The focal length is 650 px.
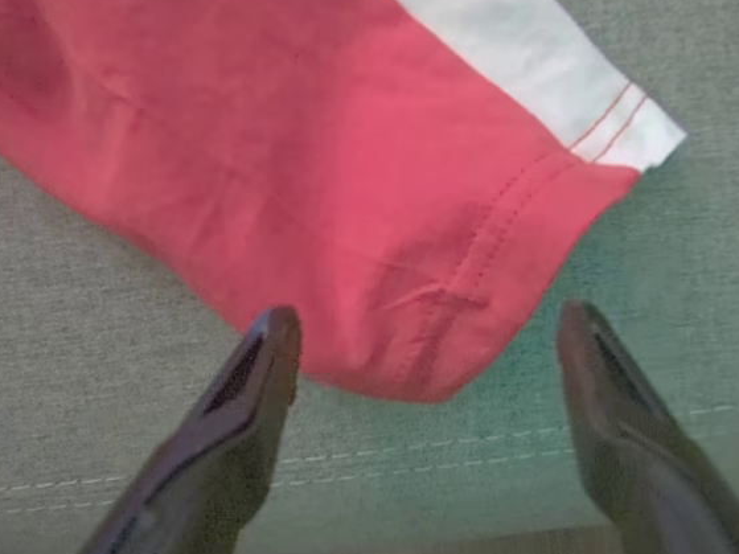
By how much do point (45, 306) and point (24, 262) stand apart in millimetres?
13

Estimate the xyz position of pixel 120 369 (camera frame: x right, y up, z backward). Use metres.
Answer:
(-0.065, -0.024, -0.176)

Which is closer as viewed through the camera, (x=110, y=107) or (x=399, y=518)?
(x=110, y=107)

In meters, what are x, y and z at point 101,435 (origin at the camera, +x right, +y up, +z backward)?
(-0.071, -0.042, -0.179)

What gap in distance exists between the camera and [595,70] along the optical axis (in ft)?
0.48

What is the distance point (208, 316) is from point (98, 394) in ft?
0.12

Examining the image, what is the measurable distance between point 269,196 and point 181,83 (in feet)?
0.10

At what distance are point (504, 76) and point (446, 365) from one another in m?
0.07

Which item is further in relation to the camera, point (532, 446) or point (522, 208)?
point (532, 446)

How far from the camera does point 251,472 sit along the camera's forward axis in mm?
88

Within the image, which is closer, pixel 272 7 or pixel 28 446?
pixel 272 7

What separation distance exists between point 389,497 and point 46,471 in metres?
0.09

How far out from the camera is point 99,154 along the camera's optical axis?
146 millimetres

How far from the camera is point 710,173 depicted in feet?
0.51

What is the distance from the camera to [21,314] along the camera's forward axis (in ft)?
0.59

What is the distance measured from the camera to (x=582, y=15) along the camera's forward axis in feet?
0.52

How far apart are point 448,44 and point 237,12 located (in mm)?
48

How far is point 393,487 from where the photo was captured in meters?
0.17

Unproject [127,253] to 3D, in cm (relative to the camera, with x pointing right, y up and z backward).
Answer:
(-6.2, 0.6, -17.4)

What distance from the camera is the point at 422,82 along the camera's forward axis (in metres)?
0.15

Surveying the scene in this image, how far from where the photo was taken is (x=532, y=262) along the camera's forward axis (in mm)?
129
